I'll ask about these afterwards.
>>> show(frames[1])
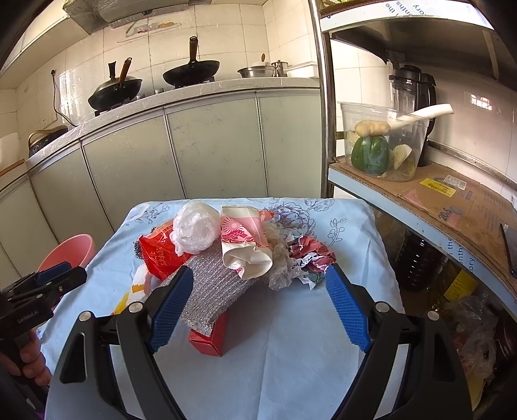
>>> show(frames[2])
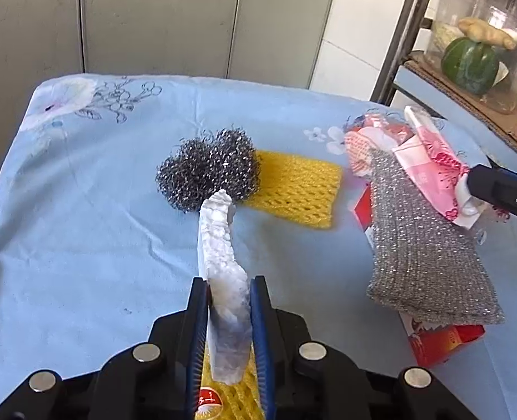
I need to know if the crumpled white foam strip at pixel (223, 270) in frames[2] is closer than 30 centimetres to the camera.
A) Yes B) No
A
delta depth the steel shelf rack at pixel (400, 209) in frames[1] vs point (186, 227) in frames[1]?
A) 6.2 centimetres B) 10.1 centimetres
B
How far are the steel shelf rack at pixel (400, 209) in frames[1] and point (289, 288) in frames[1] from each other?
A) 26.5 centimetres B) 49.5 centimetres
A
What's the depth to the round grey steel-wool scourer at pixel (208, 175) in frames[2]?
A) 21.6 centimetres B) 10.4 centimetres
A
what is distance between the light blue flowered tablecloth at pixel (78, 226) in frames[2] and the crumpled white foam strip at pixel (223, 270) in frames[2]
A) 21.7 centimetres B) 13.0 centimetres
B
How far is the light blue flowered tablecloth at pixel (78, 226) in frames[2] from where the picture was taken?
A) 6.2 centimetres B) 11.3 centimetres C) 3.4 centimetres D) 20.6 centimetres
D
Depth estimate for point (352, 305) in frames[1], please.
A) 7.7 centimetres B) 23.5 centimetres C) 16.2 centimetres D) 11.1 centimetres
A
